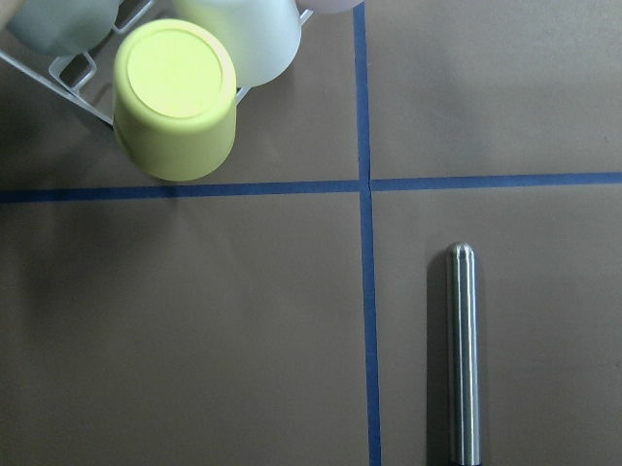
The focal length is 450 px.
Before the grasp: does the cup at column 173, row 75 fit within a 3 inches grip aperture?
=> Yes.
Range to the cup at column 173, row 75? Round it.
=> ~21 centimetres.
